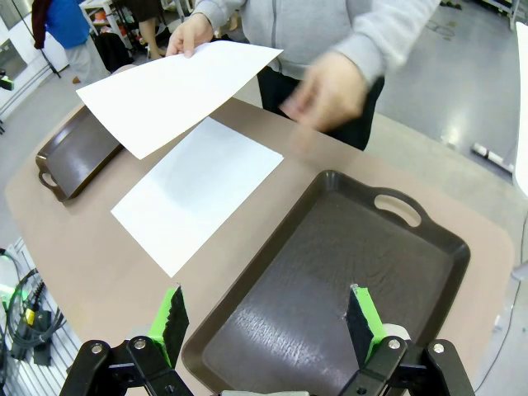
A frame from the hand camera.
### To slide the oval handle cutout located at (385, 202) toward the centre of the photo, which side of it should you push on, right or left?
right

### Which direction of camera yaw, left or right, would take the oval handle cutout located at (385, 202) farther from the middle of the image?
left

